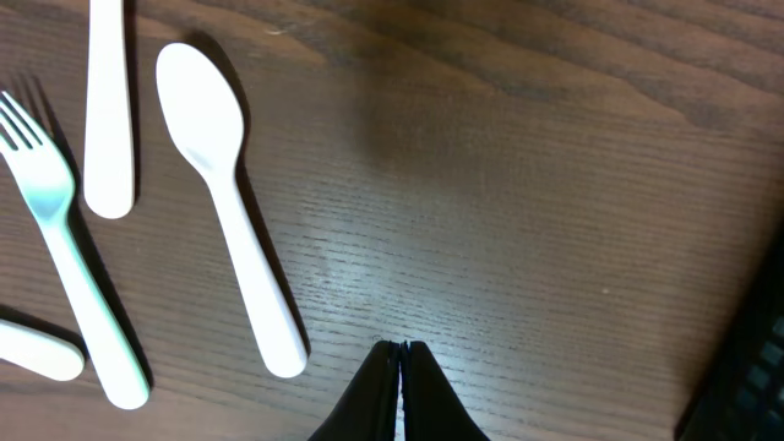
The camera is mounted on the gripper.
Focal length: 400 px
Lining up the fingers on the fork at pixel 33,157 means moving them 16.3 cm left and 2.0 cm up.
Measured left/right from the fingertips, the white spoon at pixel 202,114 sits 8.2 cm left.
Depth-wise, along the approach, the white spoon at pixel 202,114 lies in front of the fingers by 10.2 cm.
